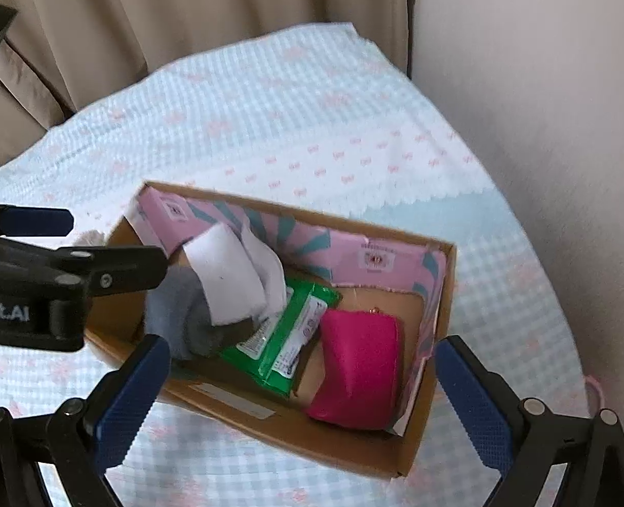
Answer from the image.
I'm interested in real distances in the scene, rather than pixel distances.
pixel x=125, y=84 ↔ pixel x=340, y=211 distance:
31 in
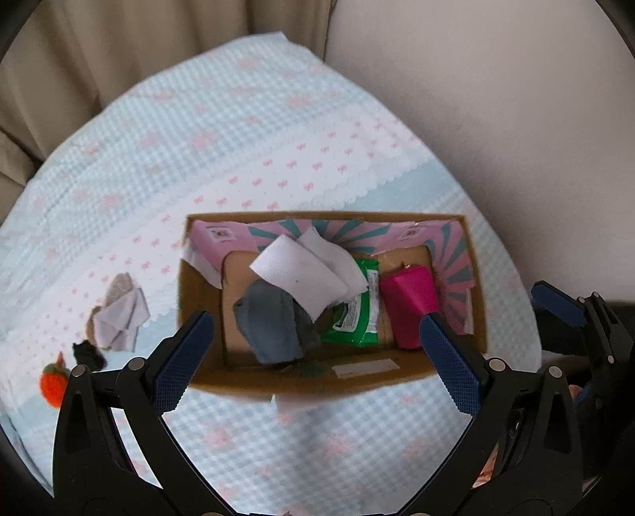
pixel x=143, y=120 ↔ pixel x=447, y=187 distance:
25 in
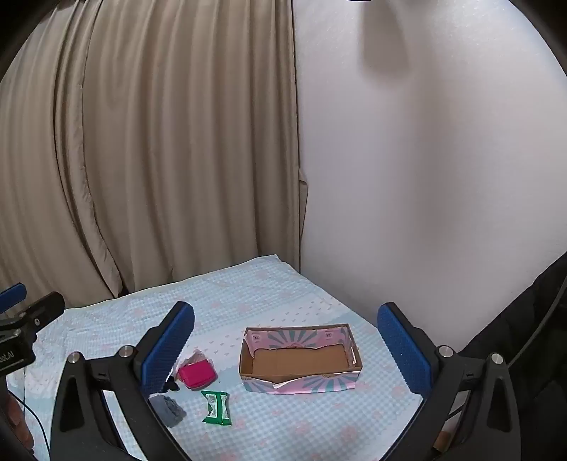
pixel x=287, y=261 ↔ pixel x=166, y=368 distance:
50 in
